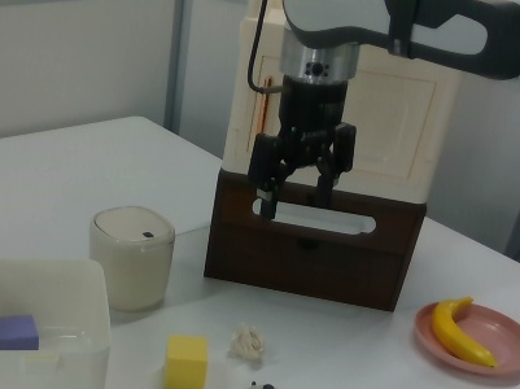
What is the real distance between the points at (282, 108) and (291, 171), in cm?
7.5
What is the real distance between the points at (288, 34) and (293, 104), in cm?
7.7
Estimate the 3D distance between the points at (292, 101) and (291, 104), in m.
0.004
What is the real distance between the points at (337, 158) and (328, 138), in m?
0.059
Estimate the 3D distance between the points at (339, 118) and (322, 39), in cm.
18.0
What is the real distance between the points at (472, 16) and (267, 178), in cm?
32.8
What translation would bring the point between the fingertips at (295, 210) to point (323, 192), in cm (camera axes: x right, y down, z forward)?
3.8, -2.5, 1.1
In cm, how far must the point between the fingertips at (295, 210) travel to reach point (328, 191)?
5.0
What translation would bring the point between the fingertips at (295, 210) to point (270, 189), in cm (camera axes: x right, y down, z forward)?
-3.8, -1.9, -5.0
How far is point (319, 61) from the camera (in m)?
0.872
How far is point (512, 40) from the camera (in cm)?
63.0
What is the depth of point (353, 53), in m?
0.879
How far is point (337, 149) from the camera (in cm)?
99.8
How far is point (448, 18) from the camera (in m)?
0.657
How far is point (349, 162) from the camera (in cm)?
100.0
